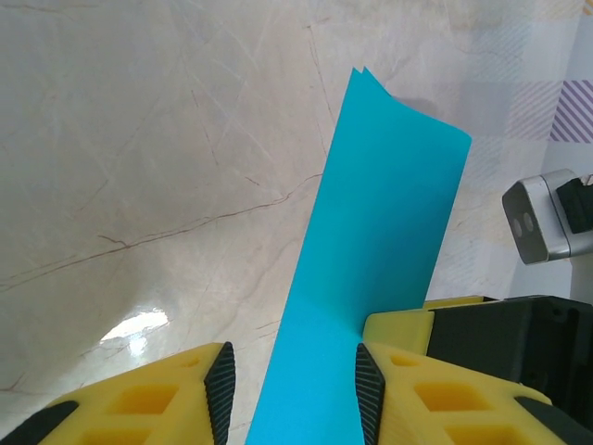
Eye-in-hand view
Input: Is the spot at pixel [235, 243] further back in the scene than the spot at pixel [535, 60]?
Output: nope
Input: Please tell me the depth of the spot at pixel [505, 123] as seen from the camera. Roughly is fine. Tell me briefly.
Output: Somewhere near 13 in.
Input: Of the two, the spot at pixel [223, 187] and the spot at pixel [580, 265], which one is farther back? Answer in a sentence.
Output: The spot at pixel [580, 265] is deeper.
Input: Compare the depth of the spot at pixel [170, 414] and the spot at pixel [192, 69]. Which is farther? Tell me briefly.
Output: The spot at pixel [192, 69], I'd say.
